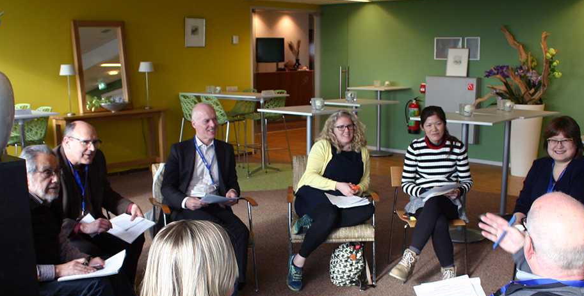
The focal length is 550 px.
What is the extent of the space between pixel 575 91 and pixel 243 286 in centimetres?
557

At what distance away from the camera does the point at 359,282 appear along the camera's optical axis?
3.75m

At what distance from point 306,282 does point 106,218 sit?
1.38 m

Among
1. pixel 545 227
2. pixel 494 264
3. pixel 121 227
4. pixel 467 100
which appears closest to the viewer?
pixel 545 227

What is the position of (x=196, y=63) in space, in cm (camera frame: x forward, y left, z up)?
(802, 139, 123)

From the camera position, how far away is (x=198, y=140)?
383 centimetres

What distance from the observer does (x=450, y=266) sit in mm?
3720

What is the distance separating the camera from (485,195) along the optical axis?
606 cm

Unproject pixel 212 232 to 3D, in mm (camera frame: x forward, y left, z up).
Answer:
(1597, 227, -241)

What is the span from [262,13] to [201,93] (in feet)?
15.7

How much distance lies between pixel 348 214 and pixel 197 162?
110 centimetres

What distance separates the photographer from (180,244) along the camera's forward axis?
154 centimetres

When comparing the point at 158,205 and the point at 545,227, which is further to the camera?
the point at 158,205

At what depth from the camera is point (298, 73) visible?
469 inches

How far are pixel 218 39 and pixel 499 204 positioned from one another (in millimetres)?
4699

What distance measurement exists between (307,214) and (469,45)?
5.10 m

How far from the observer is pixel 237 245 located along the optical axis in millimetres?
3514

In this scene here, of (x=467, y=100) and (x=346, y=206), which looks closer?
(x=346, y=206)

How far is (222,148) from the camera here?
387cm

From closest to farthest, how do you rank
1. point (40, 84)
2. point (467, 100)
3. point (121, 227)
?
point (121, 227), point (40, 84), point (467, 100)

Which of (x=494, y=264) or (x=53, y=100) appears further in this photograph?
(x=53, y=100)

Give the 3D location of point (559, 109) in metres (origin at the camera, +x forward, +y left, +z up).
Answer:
(7.30, -3.54, 0.52)

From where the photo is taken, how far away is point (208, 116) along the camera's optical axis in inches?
147
